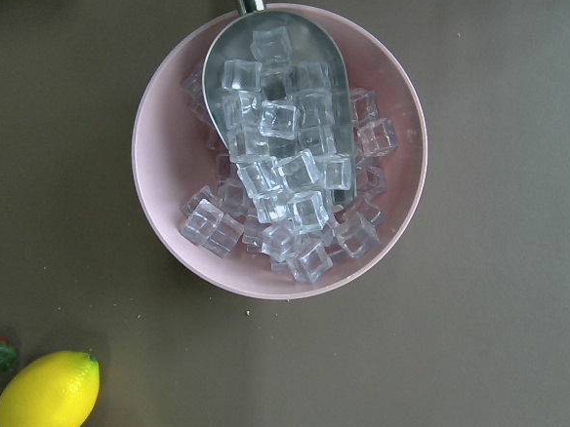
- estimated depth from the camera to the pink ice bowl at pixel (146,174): 31.6cm.
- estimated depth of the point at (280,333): 39.9cm.
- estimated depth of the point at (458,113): 38.9cm.
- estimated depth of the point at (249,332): 40.0cm.
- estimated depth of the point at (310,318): 39.7cm.
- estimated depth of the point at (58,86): 41.1cm.
